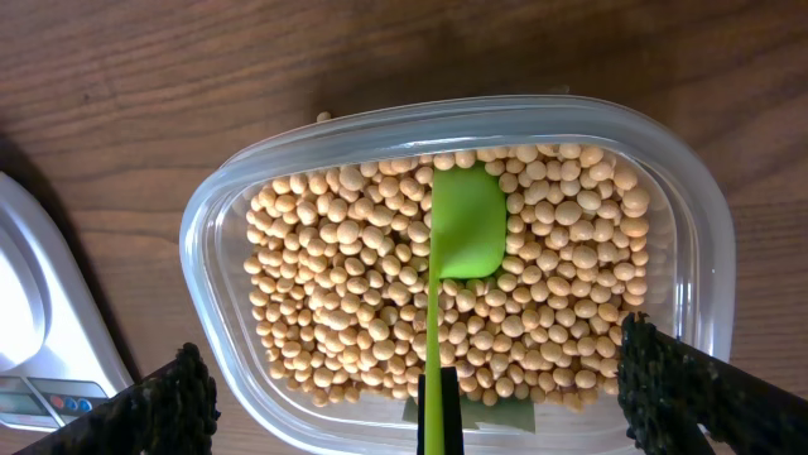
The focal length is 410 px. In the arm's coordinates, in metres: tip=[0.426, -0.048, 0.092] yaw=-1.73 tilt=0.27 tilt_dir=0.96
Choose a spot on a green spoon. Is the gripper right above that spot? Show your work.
Green spoon: pixel (470, 214)
Going straight down, the gripper lands at: (436, 282)
Offset right in the picture ~ 0.010 m
Offset up in the picture ~ 0.026 m
Picture right, in the arm's axes = (cos(yaw), sin(yaw)) = (cos(-1.73), sin(-1.73)) = (-0.159, -0.987)
Picture up, in the arm's axes = (-sin(yaw), cos(yaw)) = (0.987, -0.159)
Move = offset right * picture right + offset up * picture up = 0.010 * (-0.159, -0.987) + 0.026 * (0.987, -0.159) = (0.024, -0.014) m
Goal = tip + move = (0.426, -0.048) + (0.024, -0.014) = (0.450, -0.062) m
Distance to move = sqrt(0.024**2 + (-0.014)**2) = 0.028 m
Lined up (within 0.02 m)? 0.028 >= 0.02, so no
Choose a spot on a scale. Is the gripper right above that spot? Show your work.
Scale: pixel (63, 370)
Going straight down, the gripper lands at: (436, 282)
Offset right in the picture ~ -0.253 m
Offset up in the picture ~ -0.115 m
Picture right, in the arm's axes = (cos(yaw), sin(yaw)) = (cos(-1.73), sin(-1.73)) = (-0.159, -0.987)
Picture up, in the arm's axes = (-sin(yaw), cos(yaw)) = (0.987, -0.159)
Move = offset right * picture right + offset up * picture up = -0.253 * (-0.159, -0.987) + (-0.115) * (0.987, -0.159) = (-0.073, 0.268) m
Goal = tip + move = (0.426, -0.048) + (-0.073, 0.268) = (0.353, 0.220) m
Distance to move = sqrt((-0.073)**2 + 0.268**2) = 0.278 m
Lined up (within 0.02 m)? 0.278 >= 0.02, so no
